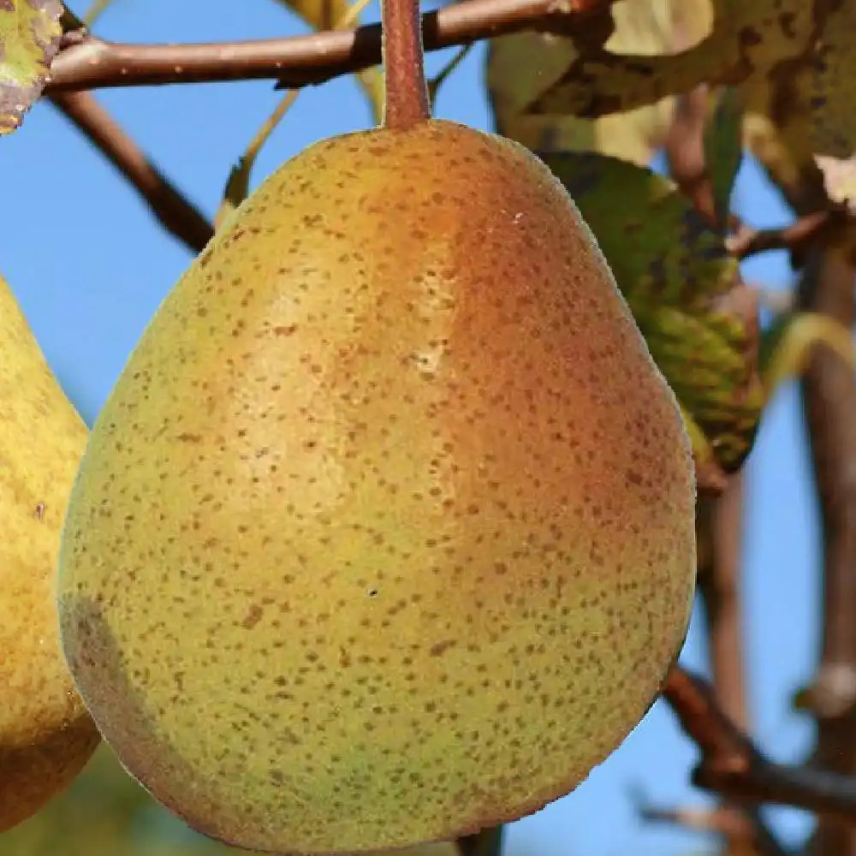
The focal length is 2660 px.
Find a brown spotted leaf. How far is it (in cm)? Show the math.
Pixel: (675, 296)
Opposite edges: (601, 155), (750, 445)
Size in pixels = sqrt((750 - 601)^2 + (445 - 155)^2) = 326 px
Real size ≈ 4.8 cm
Distance from the camera = focal length * real size / size in pixels = 2660 * 4.8 / 326 = 39.2 cm
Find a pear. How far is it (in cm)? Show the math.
Pixel: (383, 510)
Opposite edges: (280, 849), (490, 135)
Size in pixels = sqrt((490 - 280)^2 + (849 - 135)^2) = 744 px
Real size ≈ 8.5 cm
Distance from the camera = focal length * real size / size in pixels = 2660 * 8.5 / 744 = 30.4 cm
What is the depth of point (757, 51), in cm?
40.4
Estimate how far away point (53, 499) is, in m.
0.358
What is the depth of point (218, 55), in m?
0.352
